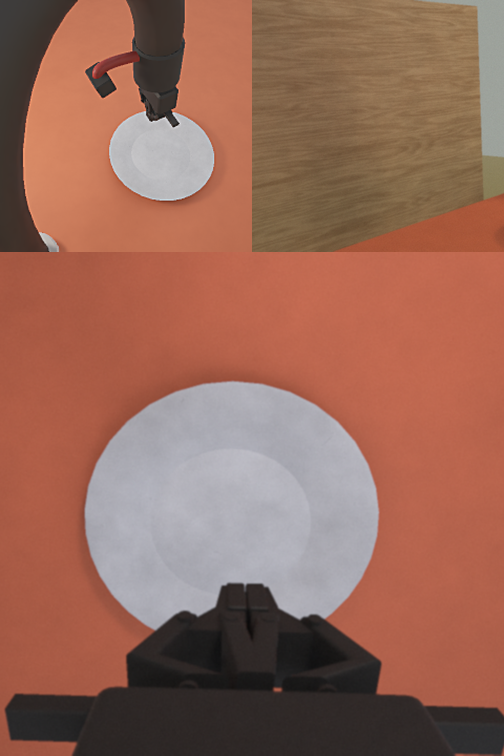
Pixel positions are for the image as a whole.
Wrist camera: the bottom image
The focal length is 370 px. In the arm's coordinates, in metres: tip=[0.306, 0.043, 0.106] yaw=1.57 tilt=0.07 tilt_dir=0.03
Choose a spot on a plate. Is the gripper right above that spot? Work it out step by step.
Plate: pixel (231, 503)
Going straight down, the gripper lands at: (234, 489)
Error right in the image ~ -0.002 m
Error up in the image ~ -0.012 m
Image right, in the arm's axes = (cos(yaw), sin(yaw)) = (cos(1.57), sin(1.57)) = (0.001, 1.000)
Image up, in the arm's axes = (-sin(yaw), cos(yaw)) = (-1.000, 0.001)
Move = error right * image right + error up * image up = -0.002 * (0.001, 1.000) + (-0.012) * (-1.000, 0.001) = (0.012, -0.002) m
New position = tip + move = (0.306, 0.043) + (0.012, -0.002) = (0.318, 0.041) m
Length of the move = sqrt(0.012**2 + (-0.002)**2) = 0.012 m
Lined up (within 0.02 m)? 0.012 < 0.02, so yes
